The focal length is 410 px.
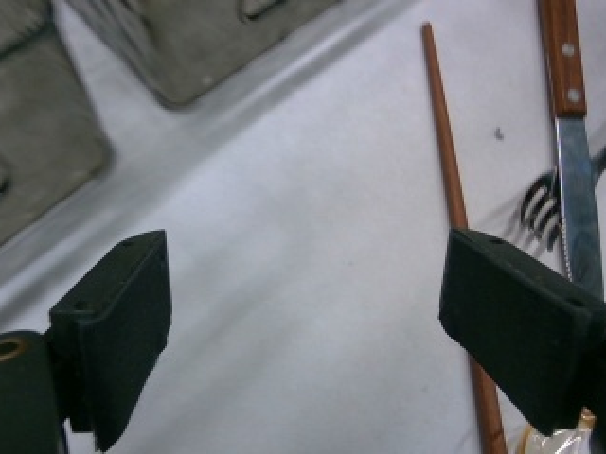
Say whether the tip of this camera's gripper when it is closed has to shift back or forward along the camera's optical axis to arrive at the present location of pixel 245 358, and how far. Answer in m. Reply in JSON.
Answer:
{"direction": "forward", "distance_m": 0.038}

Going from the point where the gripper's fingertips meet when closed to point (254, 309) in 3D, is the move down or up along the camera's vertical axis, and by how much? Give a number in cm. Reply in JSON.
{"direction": "down", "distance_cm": 2.4}

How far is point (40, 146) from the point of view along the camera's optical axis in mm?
118

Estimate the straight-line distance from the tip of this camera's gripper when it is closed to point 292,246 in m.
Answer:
0.055

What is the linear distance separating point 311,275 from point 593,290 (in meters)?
0.125

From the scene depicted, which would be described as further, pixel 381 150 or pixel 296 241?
pixel 381 150

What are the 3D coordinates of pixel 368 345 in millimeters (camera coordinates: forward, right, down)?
(164, 25, 47)

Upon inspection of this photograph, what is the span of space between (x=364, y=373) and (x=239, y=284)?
0.195ft

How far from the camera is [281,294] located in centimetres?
16.2

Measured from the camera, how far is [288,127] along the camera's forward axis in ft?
0.604

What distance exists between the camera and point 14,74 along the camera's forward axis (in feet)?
0.301

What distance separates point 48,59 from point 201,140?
7.9cm

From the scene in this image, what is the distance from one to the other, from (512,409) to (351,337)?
7.1 centimetres

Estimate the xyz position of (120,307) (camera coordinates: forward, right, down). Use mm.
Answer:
(70, -32, 14)

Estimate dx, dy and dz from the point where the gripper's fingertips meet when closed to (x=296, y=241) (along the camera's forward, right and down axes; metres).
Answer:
(0.056, -0.005, -0.002)

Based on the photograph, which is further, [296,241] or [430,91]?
[430,91]

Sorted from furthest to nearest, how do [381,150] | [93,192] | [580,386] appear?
[381,150]
[93,192]
[580,386]

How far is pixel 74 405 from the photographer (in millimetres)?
65

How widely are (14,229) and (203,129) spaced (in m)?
0.082

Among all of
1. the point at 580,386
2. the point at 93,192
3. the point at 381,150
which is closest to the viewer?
the point at 580,386

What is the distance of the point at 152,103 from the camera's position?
0.173m

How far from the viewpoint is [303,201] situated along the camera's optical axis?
17.6 cm

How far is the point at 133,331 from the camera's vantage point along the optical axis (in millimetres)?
76

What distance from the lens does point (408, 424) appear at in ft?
0.520

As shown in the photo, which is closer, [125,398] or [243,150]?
[125,398]

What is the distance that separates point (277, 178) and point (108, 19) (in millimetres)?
89

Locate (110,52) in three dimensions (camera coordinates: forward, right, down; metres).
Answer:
(0.176, -0.085, -0.078)
